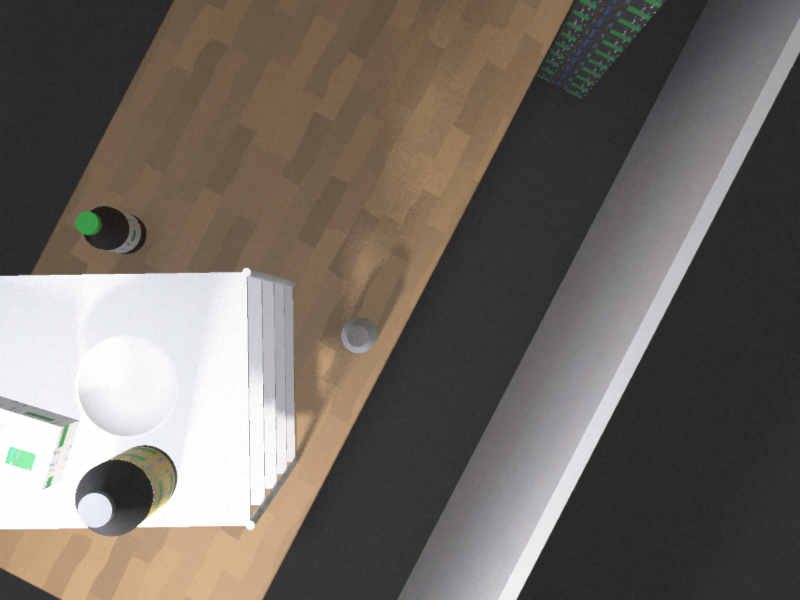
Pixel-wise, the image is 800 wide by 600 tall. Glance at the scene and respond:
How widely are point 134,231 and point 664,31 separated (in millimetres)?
1402

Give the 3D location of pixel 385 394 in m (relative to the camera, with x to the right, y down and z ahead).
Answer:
(-0.031, 0.204, 2.652)

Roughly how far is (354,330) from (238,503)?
0.448 meters

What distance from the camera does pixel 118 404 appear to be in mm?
1278

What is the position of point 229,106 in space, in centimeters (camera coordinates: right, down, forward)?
(-25.4, -28.8, 183.2)

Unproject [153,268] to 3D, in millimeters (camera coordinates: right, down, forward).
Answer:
(-367, -47, 1830)

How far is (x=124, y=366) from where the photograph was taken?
1.278 metres

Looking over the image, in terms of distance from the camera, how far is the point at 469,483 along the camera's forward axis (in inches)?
96.41

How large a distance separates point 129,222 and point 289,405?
13.97 inches

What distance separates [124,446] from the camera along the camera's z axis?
50.44 inches

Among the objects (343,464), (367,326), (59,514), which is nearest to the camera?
(59,514)

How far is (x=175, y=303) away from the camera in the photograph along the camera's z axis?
4.208 feet

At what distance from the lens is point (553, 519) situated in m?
1.562

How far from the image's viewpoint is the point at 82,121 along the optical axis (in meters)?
2.658

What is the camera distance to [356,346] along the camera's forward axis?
1681 millimetres

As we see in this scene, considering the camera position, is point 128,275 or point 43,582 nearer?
point 128,275

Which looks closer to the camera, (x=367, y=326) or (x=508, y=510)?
(x=367, y=326)

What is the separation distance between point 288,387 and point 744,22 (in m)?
0.945

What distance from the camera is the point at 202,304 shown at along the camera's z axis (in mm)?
1282

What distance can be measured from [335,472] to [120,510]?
61.56 inches

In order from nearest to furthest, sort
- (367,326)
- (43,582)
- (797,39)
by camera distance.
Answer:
(797,39) → (367,326) → (43,582)

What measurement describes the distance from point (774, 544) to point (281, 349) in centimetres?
144.0

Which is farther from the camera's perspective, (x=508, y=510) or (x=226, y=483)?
(x=508, y=510)
